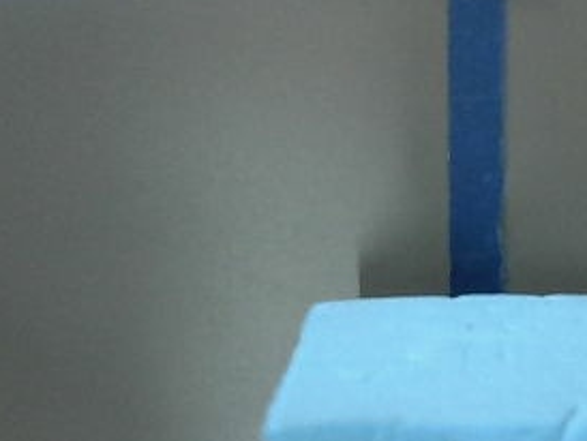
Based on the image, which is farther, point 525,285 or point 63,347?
point 63,347

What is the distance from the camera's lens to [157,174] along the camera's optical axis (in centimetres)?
18.7

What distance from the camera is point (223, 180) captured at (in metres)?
0.18

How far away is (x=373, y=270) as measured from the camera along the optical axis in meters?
0.18

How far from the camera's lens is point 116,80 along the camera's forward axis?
0.19 meters

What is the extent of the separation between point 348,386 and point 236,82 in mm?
74

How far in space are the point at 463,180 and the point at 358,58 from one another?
0.03 meters

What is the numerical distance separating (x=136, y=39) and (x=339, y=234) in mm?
50

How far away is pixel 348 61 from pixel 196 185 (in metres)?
0.04

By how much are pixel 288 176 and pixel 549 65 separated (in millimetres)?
50

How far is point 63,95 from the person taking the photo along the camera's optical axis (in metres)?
0.19

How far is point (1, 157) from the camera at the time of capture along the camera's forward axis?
19.4cm

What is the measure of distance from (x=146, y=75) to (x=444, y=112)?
5.4 centimetres

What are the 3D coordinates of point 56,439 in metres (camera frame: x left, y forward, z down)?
(0.046, 0.202, 0.043)

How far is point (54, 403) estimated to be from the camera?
0.657 feet

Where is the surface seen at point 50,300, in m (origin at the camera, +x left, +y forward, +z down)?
(0.046, 0.197, 0.015)

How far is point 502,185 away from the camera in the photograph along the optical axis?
0.567 feet

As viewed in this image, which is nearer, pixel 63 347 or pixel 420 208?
pixel 420 208

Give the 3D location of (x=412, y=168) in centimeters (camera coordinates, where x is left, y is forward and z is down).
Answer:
(-2.1, 17.6, -0.9)

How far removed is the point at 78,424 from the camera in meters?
0.20
